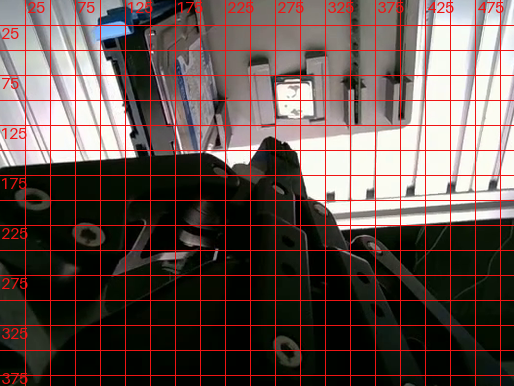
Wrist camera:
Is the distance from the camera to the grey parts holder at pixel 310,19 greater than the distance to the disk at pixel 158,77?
Yes
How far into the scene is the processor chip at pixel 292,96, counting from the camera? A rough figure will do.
The depth is 33cm.
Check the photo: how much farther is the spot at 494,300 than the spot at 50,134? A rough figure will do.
About 119cm further away.
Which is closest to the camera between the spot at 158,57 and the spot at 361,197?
The spot at 158,57 is nearer.
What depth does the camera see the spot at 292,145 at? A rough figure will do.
About 37cm.
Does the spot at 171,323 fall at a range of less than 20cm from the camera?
Yes
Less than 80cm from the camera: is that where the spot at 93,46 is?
Yes
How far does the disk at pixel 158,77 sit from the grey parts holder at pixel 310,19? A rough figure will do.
I'd say 17cm.
